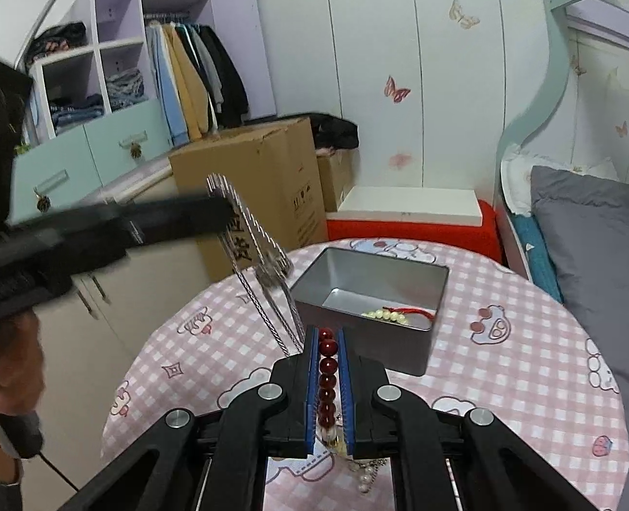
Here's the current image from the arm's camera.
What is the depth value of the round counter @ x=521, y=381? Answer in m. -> 0.220 meters
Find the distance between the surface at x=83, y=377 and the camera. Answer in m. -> 0.684 meters
